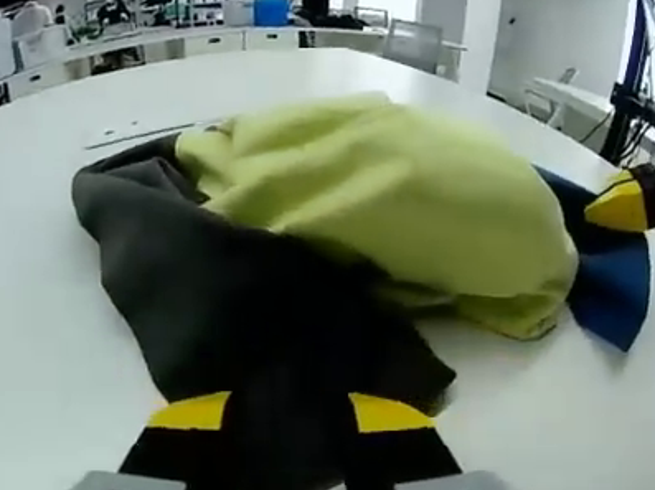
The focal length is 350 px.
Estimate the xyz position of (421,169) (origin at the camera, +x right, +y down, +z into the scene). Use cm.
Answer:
(3.4, -2.7, 12.0)

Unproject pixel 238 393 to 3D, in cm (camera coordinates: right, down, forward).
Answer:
(-3.0, 5.2, 11.2)

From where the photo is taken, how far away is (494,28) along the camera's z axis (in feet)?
11.47

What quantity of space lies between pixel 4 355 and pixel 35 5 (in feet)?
14.64

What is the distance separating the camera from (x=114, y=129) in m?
0.34

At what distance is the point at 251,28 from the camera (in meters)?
1.96

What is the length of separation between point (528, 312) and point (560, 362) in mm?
36

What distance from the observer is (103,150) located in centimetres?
29.8

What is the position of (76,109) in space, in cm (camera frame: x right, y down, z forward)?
(-39.7, -22.5, 42.5)

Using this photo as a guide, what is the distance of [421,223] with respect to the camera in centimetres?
12.4

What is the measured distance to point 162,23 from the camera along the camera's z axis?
420.1 centimetres

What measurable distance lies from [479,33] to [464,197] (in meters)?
4.60

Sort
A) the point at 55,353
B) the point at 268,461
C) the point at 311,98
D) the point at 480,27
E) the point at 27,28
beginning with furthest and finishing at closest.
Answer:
1. the point at 480,27
2. the point at 27,28
3. the point at 311,98
4. the point at 55,353
5. the point at 268,461

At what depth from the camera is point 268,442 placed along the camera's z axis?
0.10 metres

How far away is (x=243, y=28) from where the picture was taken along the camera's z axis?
6.394ft

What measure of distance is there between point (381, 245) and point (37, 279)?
19.8 cm

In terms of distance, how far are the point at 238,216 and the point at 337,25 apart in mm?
2837

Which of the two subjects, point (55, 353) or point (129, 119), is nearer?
point (55, 353)

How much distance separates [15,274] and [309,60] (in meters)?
0.76

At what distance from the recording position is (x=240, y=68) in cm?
62.7

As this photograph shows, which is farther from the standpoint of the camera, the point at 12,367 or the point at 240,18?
the point at 240,18

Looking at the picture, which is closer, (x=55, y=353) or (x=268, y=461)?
(x=268, y=461)

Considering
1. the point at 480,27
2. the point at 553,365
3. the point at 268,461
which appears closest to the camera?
the point at 268,461
